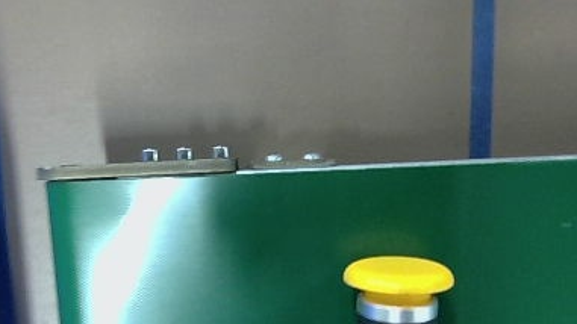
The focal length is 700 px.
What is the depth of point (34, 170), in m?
0.351
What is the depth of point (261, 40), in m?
0.332
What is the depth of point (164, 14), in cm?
33.4
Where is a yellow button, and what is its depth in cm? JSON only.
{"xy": [388, 279], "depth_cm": 26.6}
